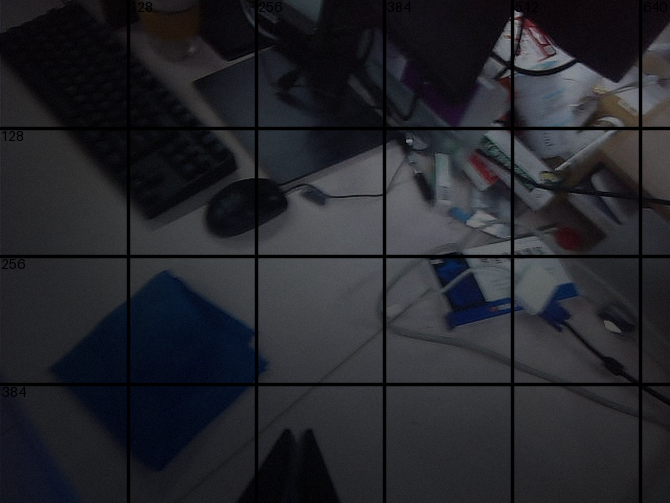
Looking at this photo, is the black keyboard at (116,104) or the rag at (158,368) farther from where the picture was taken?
The black keyboard.
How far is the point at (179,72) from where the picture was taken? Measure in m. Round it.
0.72 metres.
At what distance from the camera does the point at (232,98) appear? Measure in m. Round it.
0.70 metres.
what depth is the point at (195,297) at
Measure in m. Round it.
0.53 metres.
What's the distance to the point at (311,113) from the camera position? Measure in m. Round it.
0.72 metres.
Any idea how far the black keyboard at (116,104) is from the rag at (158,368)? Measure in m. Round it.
0.37 metres.
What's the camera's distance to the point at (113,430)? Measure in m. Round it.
0.45 metres.
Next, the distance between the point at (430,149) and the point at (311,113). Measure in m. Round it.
0.19 metres.
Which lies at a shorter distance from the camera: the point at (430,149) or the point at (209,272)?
The point at (209,272).
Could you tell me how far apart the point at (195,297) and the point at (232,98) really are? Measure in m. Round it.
0.33 metres.
